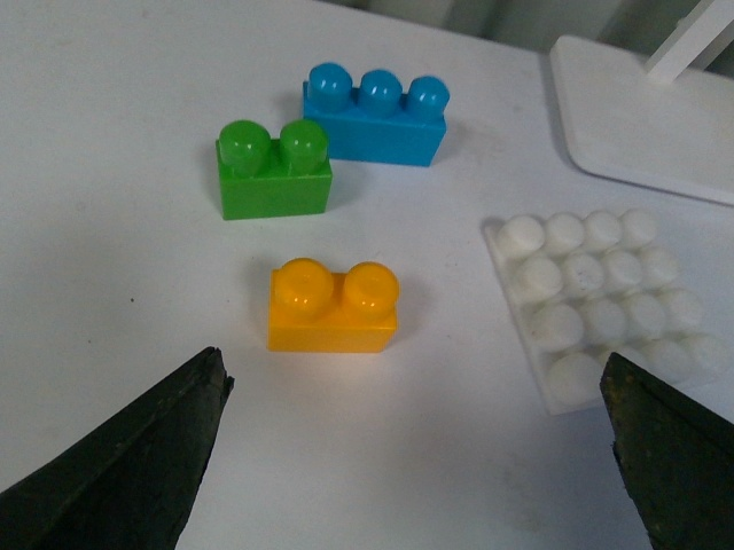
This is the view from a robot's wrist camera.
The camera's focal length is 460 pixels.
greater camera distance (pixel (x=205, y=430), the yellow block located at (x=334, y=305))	the yellow block located at (x=334, y=305)
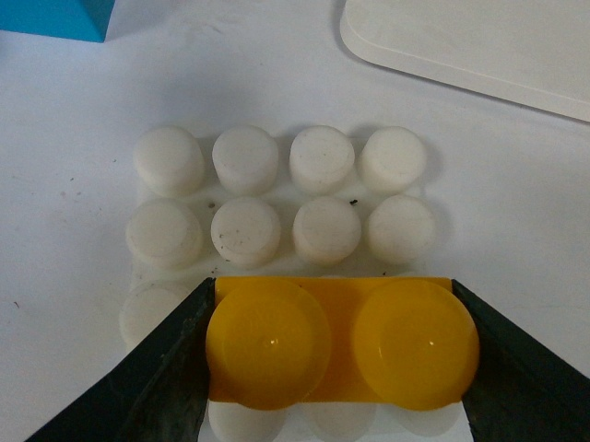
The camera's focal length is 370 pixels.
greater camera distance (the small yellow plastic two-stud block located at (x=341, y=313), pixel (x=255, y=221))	pixel (x=255, y=221)
